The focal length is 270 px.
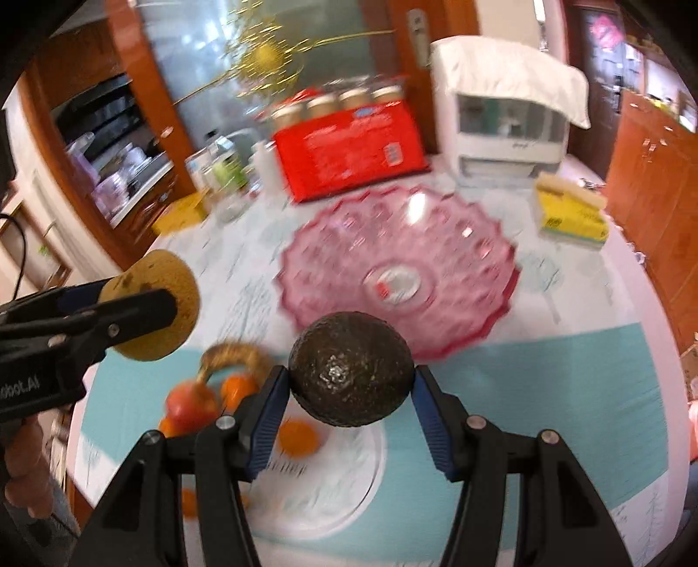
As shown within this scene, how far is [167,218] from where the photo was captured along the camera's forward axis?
22.97 inches

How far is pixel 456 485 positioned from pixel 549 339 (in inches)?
7.68

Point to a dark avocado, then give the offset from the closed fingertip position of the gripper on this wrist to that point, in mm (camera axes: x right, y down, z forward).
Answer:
(351, 369), offset (0, -10, -28)

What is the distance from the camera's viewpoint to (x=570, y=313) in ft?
0.849

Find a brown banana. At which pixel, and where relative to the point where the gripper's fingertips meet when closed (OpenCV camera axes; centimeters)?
(236, 353), offset (-13.7, 2.8, 16.6)

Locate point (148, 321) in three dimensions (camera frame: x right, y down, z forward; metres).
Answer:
(-0.087, 0.009, 0.091)

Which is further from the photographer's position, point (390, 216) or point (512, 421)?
point (390, 216)

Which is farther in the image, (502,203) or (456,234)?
(502,203)

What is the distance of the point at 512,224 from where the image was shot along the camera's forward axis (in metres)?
0.371

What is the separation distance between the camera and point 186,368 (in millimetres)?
329

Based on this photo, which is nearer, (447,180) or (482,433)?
(482,433)

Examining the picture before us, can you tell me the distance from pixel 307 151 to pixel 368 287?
29.5 centimetres

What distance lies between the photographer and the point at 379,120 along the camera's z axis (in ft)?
1.379

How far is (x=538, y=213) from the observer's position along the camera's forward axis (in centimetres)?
33.7

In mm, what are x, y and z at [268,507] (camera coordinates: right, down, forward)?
(-85, 214, 205)

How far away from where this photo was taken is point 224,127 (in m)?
0.565

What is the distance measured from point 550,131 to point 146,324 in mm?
607

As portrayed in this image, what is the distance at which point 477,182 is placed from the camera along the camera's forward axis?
0.444 meters

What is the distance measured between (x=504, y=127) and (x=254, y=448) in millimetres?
534
